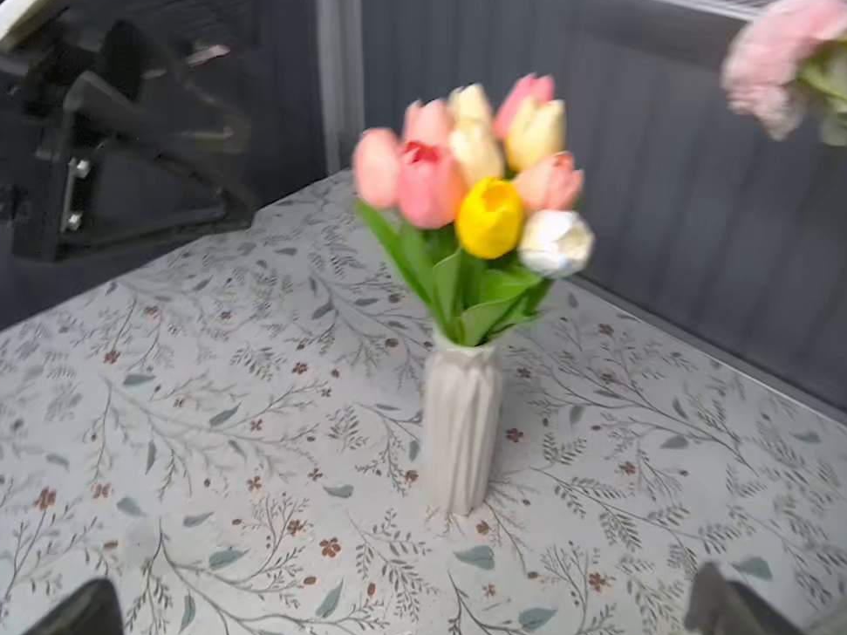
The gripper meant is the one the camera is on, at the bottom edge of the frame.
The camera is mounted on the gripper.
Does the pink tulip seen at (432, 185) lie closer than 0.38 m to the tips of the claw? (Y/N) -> Y
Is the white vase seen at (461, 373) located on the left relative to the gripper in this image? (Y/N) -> N
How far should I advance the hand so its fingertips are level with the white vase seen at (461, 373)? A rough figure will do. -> It's 28 cm.
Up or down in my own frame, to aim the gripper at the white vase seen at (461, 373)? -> The gripper should go down.
